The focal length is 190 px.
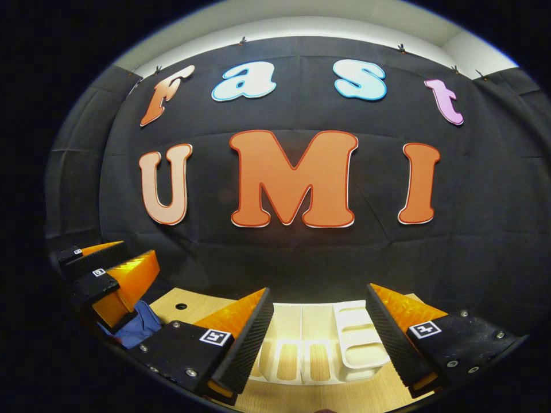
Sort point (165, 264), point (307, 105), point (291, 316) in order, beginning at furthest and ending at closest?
1. point (165, 264)
2. point (307, 105)
3. point (291, 316)

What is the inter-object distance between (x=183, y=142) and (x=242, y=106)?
0.795ft

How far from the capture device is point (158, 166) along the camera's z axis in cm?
58.7

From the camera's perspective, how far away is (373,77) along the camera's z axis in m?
0.443

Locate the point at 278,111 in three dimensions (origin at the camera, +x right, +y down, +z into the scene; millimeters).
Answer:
(-4, -324, 493)

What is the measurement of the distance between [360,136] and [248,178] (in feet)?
1.130

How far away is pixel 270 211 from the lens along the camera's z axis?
0.510m

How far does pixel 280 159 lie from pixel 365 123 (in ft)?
0.932

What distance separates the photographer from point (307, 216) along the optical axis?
0.491 m

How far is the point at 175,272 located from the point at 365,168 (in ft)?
2.674

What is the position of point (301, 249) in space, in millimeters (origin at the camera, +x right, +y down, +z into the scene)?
(72, 142, 523)

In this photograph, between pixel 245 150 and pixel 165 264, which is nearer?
pixel 245 150

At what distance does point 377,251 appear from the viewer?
0.480 m

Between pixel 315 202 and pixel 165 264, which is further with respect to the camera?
pixel 165 264

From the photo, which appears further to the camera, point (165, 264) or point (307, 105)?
point (165, 264)

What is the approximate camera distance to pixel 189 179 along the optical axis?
0.558 metres

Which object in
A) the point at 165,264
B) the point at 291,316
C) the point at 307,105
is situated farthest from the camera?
the point at 165,264

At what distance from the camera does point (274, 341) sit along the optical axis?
1.300 ft

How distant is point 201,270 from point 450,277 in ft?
3.266

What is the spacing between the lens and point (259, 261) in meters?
0.558

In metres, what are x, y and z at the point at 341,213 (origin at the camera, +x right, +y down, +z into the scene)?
(0.178, 0.022, 0.475)

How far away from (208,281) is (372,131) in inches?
32.25

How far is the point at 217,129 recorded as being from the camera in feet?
1.728
